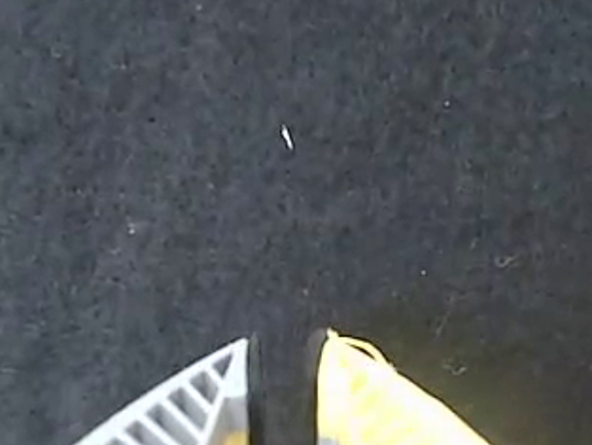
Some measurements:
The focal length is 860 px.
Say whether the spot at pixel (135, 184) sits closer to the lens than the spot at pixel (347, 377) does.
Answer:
no
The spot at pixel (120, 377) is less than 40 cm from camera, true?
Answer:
yes
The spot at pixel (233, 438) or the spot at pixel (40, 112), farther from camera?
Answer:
the spot at pixel (40, 112)
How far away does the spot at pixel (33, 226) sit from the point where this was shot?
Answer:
15.9 cm
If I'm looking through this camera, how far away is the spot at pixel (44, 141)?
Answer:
16.1 cm
